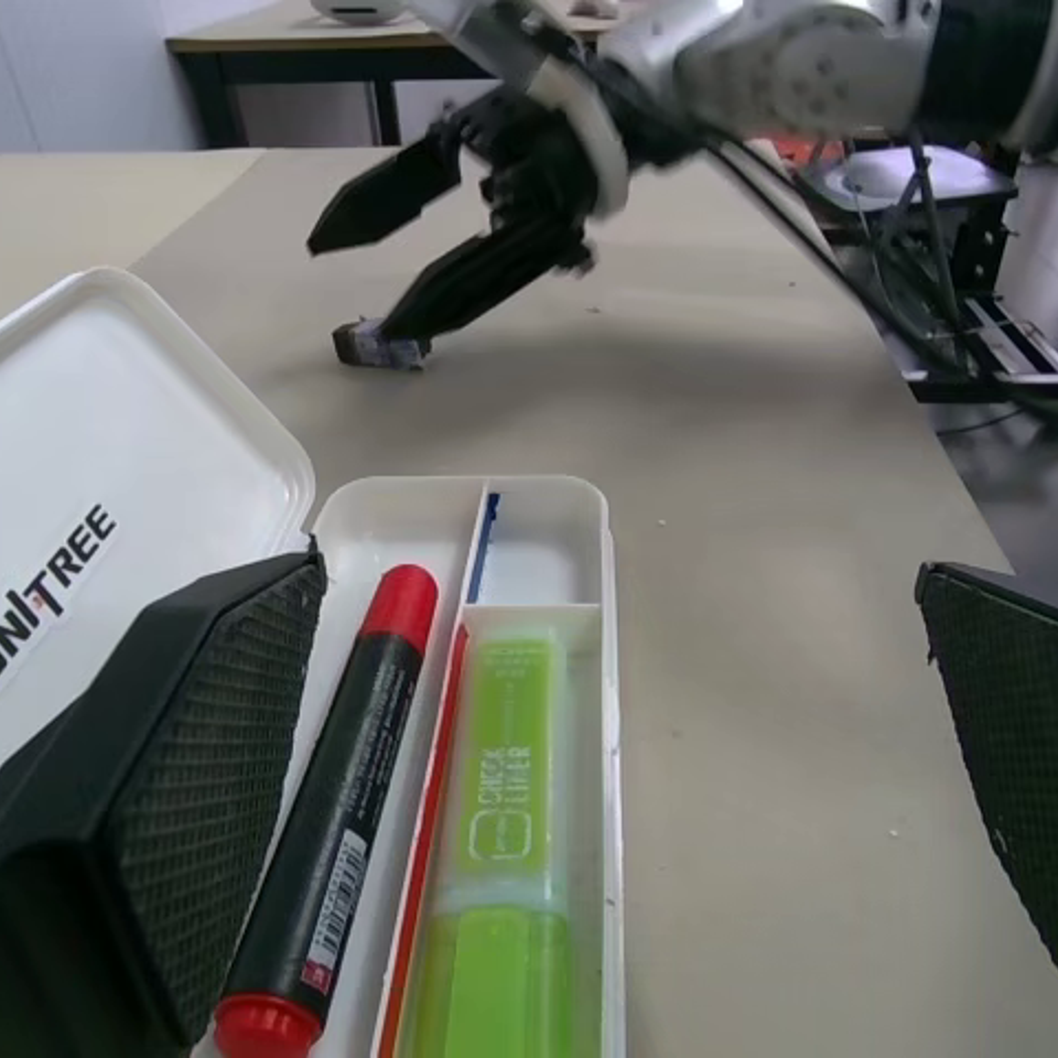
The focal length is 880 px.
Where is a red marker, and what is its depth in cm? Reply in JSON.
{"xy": [274, 1003], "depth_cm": 14.4}
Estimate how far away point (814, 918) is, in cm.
16.7
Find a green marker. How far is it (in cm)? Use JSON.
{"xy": [490, 997], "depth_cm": 15.0}
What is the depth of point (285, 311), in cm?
40.6
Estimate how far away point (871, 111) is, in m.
0.311
